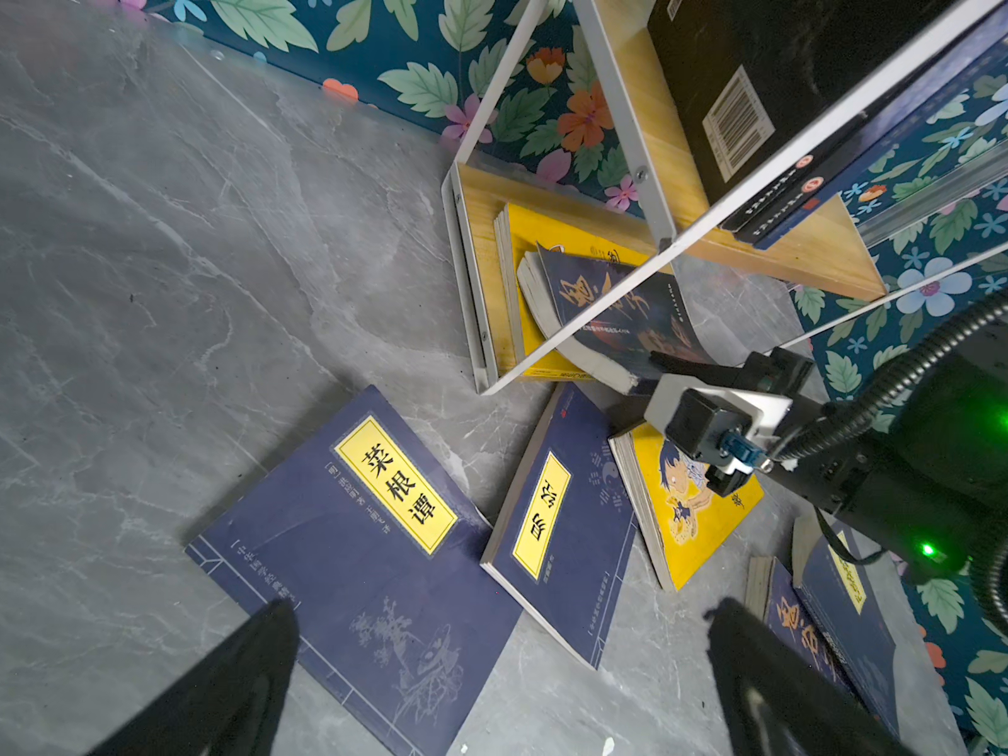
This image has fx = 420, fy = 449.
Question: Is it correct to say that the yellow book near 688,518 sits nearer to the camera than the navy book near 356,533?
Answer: No.

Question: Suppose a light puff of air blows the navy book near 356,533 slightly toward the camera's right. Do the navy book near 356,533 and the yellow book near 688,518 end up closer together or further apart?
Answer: Closer together.

